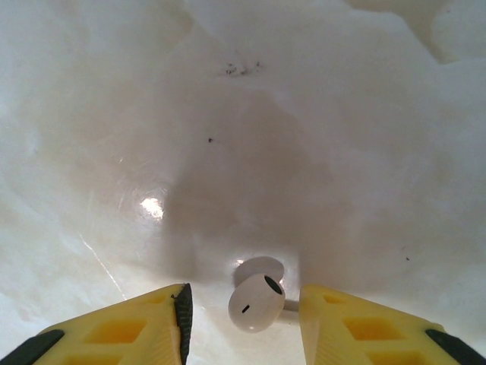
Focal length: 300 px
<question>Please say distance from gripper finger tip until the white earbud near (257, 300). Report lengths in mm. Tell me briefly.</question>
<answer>The straight-line distance between the gripper tips and the white earbud near (257, 300) is 4 millimetres.</answer>
